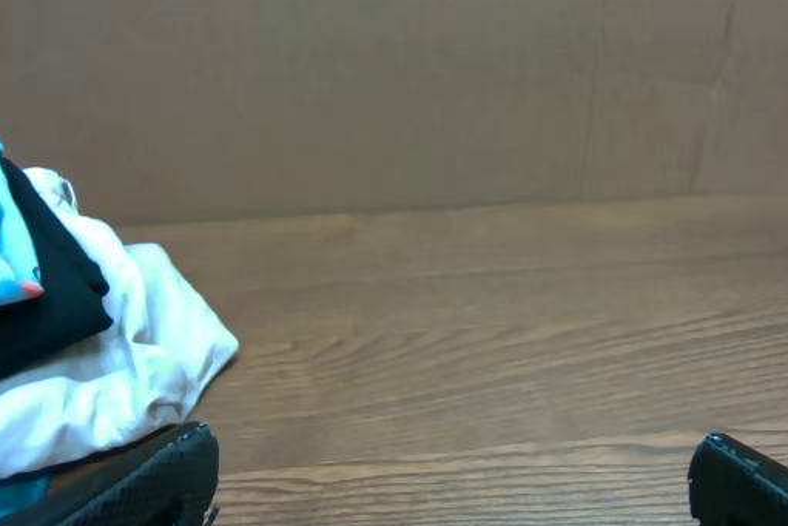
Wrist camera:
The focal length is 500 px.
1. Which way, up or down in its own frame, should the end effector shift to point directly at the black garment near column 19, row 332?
It's down.
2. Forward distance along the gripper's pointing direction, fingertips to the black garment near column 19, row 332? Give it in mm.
Approximately 144 mm.
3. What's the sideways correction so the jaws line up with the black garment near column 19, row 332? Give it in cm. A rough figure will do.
About 23 cm left.
